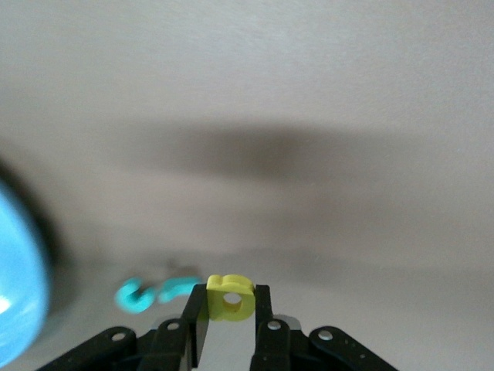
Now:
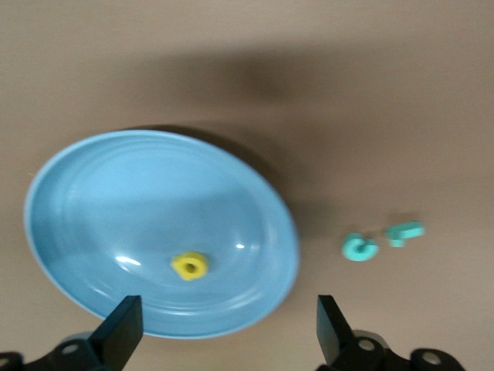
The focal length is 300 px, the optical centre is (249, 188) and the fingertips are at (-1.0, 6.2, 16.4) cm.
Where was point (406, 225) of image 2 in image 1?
[181, 279]
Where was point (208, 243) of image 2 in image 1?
out of view
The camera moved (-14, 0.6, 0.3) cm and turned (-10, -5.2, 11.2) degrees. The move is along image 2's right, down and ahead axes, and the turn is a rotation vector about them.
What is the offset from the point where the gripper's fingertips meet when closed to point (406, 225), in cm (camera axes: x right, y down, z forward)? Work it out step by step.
In image 1: (181, 279)
Lens distortion: small
Without the rotation = (181, 279) rotated by (10, 5.2, -11.2) degrees = (224, 232)
Parallax in x = 224 - 406 = -182 px
Pixels from centre = 224 - 249 = -25 px
Depth = (focal length · move right - pixels from centre · move ahead) / parallax = (300 · (-14) - (-25) · 0.3) / (-182) = (-4200 - (-7.5)) / (-182) = -4192.5 / (-182) = 23.0 cm
Right of the camera = (x - centre x) · depth / focal length = (406 - 249) · 23.0 / 300 = 12.0 cm
Down from the camera = (y - centre y) · depth / focal length = (225 - 188) · 23.0 / 300 = 2.8 cm
Offset = (right, down, depth) - fingertips = (12.0, 2.8, 23.0) - (-1.0, 6.2, 16.4) = (13.0, -3.4, 6.6) cm
If I closed now, would that point be between the fingertips? no
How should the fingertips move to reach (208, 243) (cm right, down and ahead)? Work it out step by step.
In image 1: out of view, so can't triangulate
Estimated depth ≈ 24.2 cm
Right of the camera = (x - centre x) · depth / focal length = (208 - 249) · 24.2 / 300 = -3.3 cm
Down from the camera = (y - centre y) · depth / focal length = (243 - 188) · 24.2 / 300 = 4.4 cm
Offset = (right, down, depth) - fingertips = (-3.3, 4.4, 24.2) - (-1.0, 6.2, 16.4) = (-2.3, -1.8, 7.8) cm
If I closed now, would that point be between the fingertips? no
